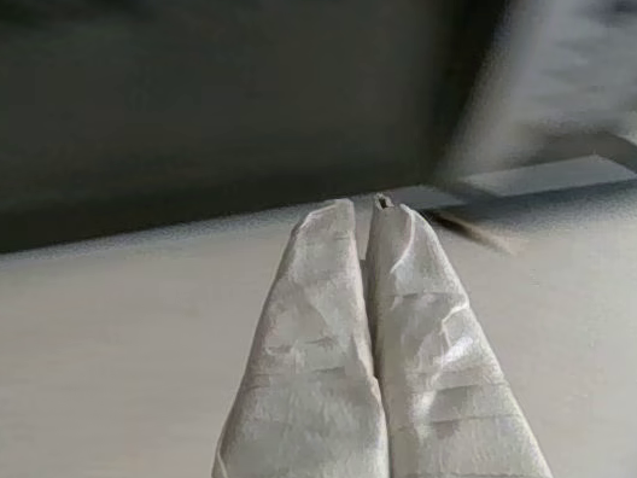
If you measured straight from the point at (488, 106) to the point at (503, 187) with a ruler, what would you get (inches)? Number only.
4.5
Depth check: which is nearer the camera, the point at (238, 248) or the point at (488, 106)?
point at (488, 106)
For my depth test, please say which of the point at (167, 287) and the point at (17, 62) is the farther object.
point at (167, 287)
What's the range from the camera to the point at (209, 279) (inches)? Number only.
18.5
Which is farther from the spot the photo was taken from, the point at (503, 187) or the point at (23, 467)?
point at (503, 187)
